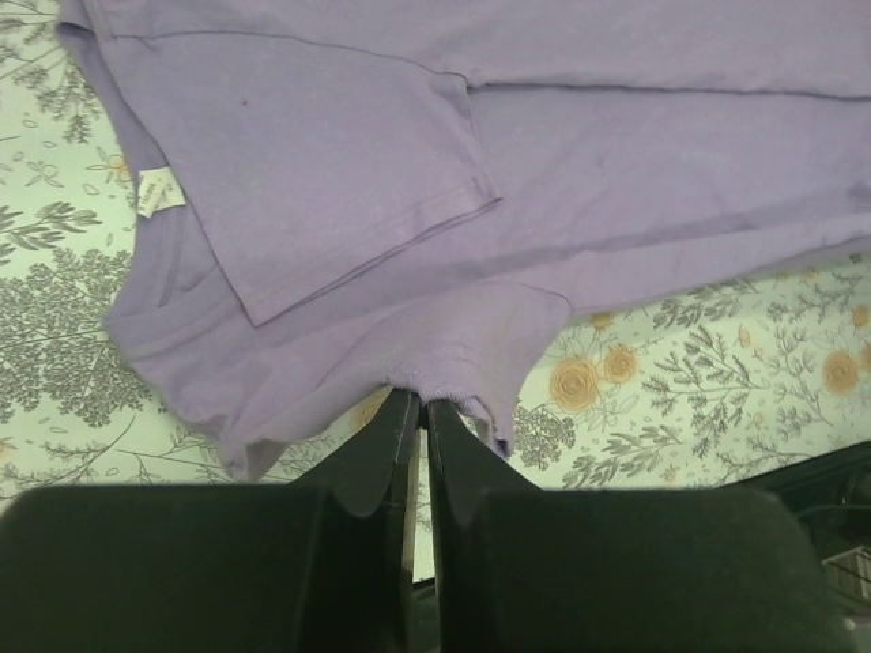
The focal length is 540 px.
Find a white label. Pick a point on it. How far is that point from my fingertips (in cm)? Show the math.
Where the fingertips would meet: at (419, 396), depth ≈ 14.9 cm
White label: at (161, 193), depth ≈ 32.3 cm
Forward = object depth - fingertip depth = 32.3 - 14.9 = 17.4 cm
Right of the fingertips ≈ -16.0 cm
Down from the fingertips ≈ -10.2 cm
Total distance = √(forward² + right² + down²) = √(17.4² + (-16.0)² + (-10.2)²) = 25.7 cm
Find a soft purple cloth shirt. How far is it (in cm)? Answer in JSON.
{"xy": [425, 182], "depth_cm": 36.9}
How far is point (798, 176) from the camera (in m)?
0.45
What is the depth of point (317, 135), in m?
0.35
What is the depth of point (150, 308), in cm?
32.3
